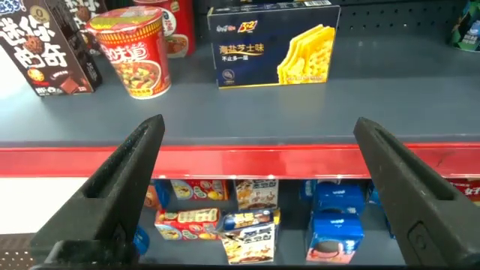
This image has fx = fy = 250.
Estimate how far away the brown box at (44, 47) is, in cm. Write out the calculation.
Physical size: about 9.0 cm
Opposite edges: (14, 62), (79, 30)
Size in the image = sqrt((79 - 14)^2 + (62 - 30)^2) = 72 px
Depth = focal length * physical size / size in the image = 250 * 9.0 / 72 = 31.2 cm
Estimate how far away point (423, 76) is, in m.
0.346
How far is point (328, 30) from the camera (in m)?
0.294
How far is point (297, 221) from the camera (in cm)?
59.1
